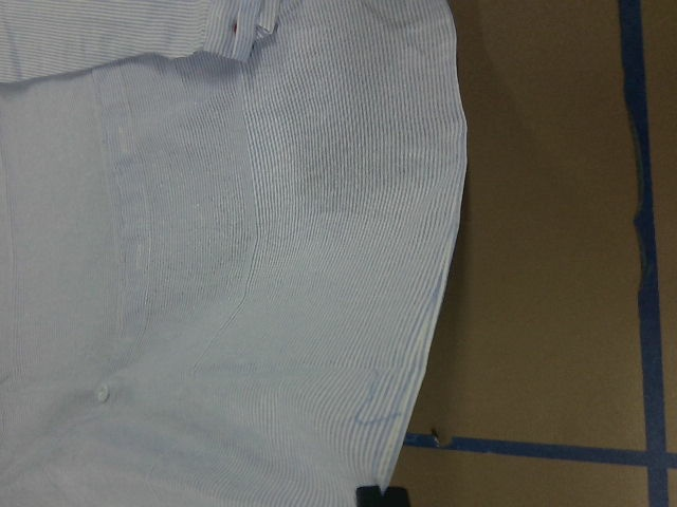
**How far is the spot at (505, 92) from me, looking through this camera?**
That's 274 mm.

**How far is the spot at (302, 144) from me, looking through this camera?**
That's 319 mm.

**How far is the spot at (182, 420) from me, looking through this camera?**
That's 295 mm.

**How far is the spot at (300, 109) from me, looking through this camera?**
That's 317 mm.

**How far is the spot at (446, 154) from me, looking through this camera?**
That's 292 mm.

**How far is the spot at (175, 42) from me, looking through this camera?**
That's 343 mm.

